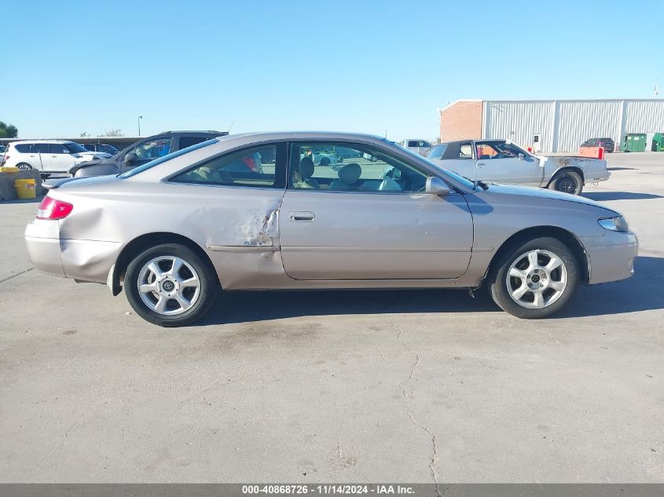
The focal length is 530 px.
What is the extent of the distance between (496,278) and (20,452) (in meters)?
3.65

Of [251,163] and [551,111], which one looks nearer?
[251,163]

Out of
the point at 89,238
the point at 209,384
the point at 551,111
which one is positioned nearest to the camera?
the point at 209,384

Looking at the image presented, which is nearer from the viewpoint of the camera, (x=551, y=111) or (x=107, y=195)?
(x=107, y=195)

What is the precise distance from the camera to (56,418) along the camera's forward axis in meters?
3.15

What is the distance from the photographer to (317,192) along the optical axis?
445cm

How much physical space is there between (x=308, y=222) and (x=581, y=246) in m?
2.39

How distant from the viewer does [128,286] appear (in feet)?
14.5

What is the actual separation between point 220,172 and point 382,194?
1.39 meters

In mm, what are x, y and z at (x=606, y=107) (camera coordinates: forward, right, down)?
(54844, 28170, -14529)

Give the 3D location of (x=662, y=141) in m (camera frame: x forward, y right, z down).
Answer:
(49.78, 30.85, -9.96)

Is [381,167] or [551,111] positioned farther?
[551,111]

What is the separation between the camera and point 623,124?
181 ft

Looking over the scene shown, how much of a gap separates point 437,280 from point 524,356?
988 mm

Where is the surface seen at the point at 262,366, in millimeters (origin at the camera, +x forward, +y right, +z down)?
(3809, -493, 841)

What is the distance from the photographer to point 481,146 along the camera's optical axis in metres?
13.1

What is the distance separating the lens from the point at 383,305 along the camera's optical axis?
512 centimetres

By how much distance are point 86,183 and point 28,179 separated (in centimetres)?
1319

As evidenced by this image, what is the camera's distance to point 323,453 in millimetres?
2785

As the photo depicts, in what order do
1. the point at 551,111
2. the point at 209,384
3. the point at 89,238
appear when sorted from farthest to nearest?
the point at 551,111 → the point at 89,238 → the point at 209,384

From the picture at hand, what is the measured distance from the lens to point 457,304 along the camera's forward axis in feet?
17.0

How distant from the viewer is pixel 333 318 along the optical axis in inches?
188

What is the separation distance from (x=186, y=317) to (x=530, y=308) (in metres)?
2.96
